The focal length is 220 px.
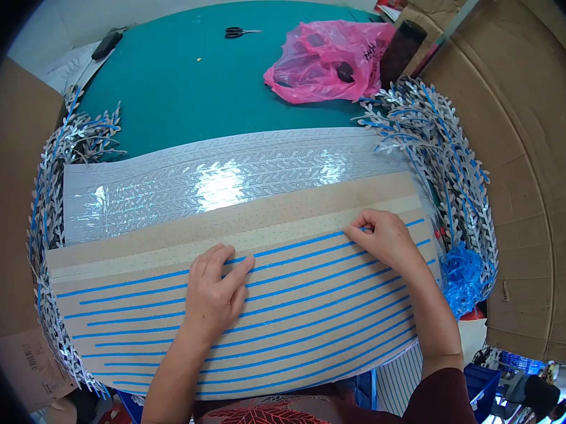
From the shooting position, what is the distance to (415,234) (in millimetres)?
394

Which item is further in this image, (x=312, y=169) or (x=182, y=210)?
(x=312, y=169)

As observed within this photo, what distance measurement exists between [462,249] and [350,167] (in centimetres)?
29.3

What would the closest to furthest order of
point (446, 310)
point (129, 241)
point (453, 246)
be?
1. point (446, 310)
2. point (129, 241)
3. point (453, 246)

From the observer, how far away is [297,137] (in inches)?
16.48

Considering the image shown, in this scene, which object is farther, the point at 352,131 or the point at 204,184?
the point at 352,131

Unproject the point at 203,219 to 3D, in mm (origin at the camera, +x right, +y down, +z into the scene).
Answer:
(-137, 12, 358)

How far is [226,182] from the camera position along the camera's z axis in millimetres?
381

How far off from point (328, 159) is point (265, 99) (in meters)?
0.197

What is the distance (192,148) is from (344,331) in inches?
17.32

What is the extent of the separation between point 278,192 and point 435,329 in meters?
0.368

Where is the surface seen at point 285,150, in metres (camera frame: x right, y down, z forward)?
(0.004, -0.117, 0.407)

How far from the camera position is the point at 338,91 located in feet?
1.396

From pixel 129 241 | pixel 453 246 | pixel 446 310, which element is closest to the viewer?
pixel 446 310

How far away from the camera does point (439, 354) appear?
0.792 feet

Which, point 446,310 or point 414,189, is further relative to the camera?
point 414,189

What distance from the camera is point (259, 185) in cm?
38.5

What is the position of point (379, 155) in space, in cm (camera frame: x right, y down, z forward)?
(20.6, -12.4, 42.7)

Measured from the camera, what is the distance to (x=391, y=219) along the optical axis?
310 mm

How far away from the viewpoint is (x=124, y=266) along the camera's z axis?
31.5 cm

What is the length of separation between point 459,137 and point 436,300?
35.1 centimetres

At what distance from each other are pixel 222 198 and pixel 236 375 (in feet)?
1.025

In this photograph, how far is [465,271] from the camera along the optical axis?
0.299m
